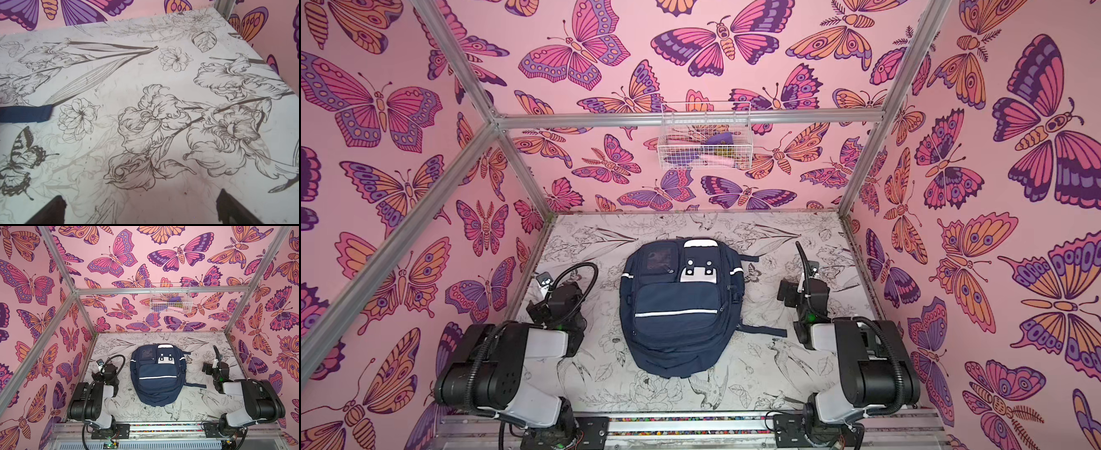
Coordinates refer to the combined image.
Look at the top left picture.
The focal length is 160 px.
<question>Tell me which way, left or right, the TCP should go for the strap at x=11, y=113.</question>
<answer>left</answer>
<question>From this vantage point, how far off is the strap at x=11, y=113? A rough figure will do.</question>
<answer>approx. 21 cm</answer>
